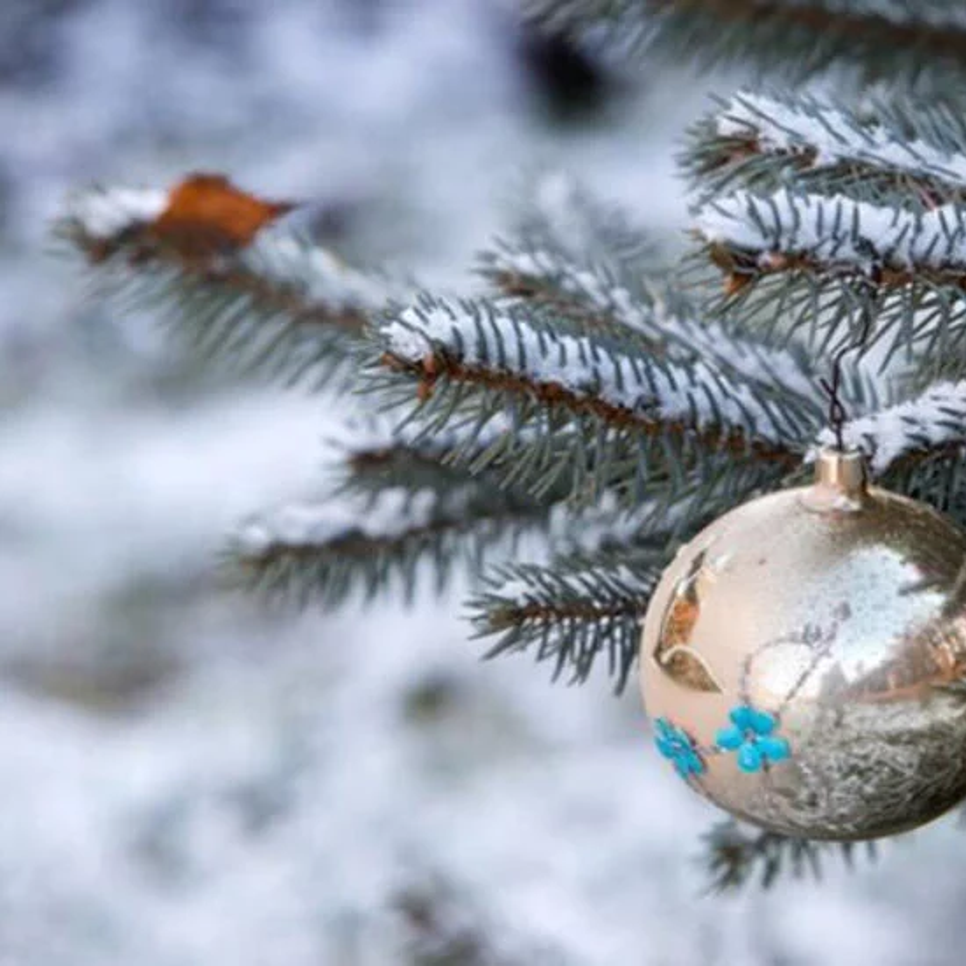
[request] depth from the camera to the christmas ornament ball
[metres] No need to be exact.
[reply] 0.42 meters
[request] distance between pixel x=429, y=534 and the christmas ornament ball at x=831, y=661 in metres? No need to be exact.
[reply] 0.16 meters
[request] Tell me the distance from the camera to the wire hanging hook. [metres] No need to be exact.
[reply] 0.45 meters
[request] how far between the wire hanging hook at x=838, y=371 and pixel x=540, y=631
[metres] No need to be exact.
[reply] 0.07 meters
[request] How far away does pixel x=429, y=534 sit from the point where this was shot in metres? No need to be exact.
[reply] 0.56 meters
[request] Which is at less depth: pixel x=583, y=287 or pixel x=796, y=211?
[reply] Pixel x=796, y=211
